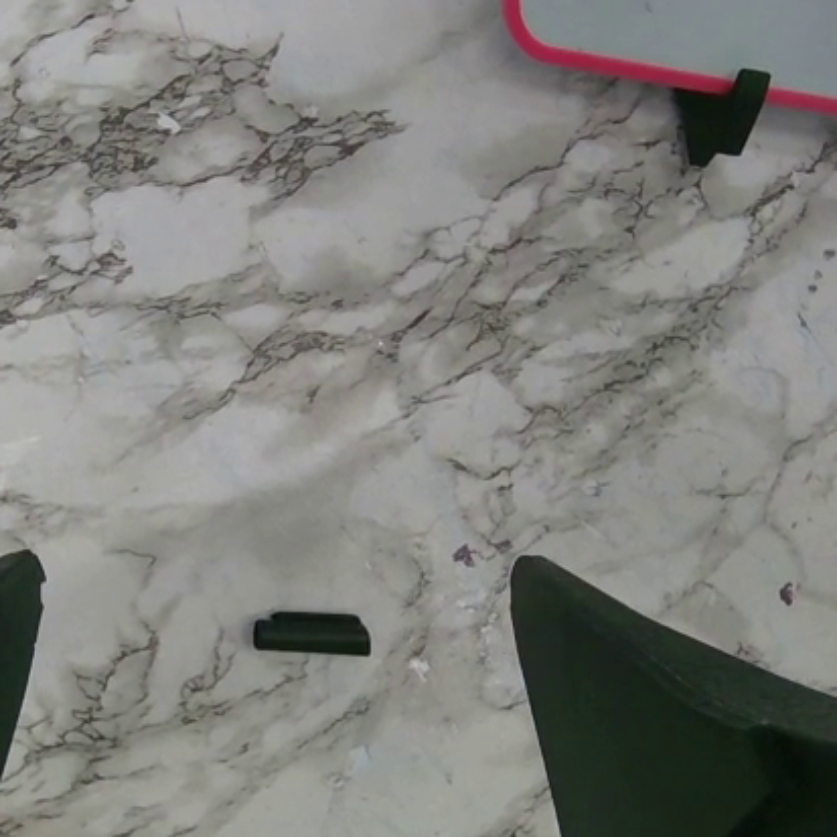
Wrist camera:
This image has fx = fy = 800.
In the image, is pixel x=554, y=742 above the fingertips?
no
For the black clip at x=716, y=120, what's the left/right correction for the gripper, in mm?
172 mm to the right
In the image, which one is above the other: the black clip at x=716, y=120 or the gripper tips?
the black clip at x=716, y=120
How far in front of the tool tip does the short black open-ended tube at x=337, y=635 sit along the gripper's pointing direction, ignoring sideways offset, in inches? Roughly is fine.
approximately 2 in
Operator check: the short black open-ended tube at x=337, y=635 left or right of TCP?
right
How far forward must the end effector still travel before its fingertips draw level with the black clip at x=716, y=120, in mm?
approximately 234 mm
